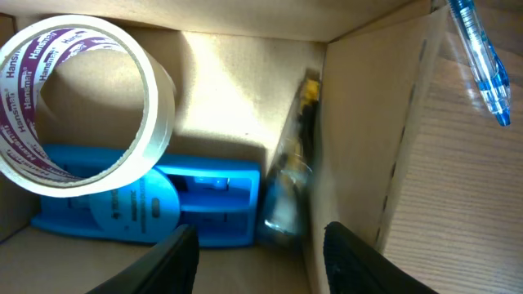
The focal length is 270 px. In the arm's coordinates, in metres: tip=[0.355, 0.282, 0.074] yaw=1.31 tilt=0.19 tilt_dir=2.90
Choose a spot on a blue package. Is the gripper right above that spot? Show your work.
Blue package: pixel (197, 191)
Where the gripper would land: (260, 176)
Gap right in the image ≈ -0.038 m
Gap up in the image ≈ -0.009 m
Image right, in the arm's axes = (cos(yaw), sin(yaw)) = (cos(1.31), sin(1.31)) = (0.258, 0.966)
Image up, in the arm's axes = (-sin(yaw), cos(yaw)) = (-0.966, 0.258)
Move = gap right × image right + gap up × image up = -0.038 × (0.258, 0.966) + (-0.009) × (-0.966, 0.258) = (-0.001, -0.039) m
Target = tip + move = (0.355, 0.282) + (-0.001, -0.039) = (0.354, 0.243) m
Distance to move = √((-0.001)² + (-0.039)²) = 0.039 m
Lined up (within 0.02 m)? 0.039 ≥ 0.02, so no
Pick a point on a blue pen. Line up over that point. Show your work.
Blue pen: pixel (487, 68)
Where the gripper would land: (260, 176)
Gap right in the image ≈ 0.131 m
Gap up in the image ≈ 0.065 m
Image right, in the arm's axes = (cos(yaw), sin(yaw)) = (cos(1.31), sin(1.31)) = (0.258, 0.966)
Image up, in the arm's axes = (-sin(yaw), cos(yaw)) = (-0.966, 0.258)
Move = gap right × image right + gap up × image up = 0.131 × (0.258, 0.966) + 0.065 × (-0.966, 0.258) = (-0.029, 0.143) m
Target = tip + move = (0.355, 0.282) + (-0.029, 0.143) = (0.326, 0.425) m
Distance to move = √((-0.029)² + 0.143²) = 0.146 m
Already lined up (within 0.02 m)? 0.146 ≥ 0.02, so no
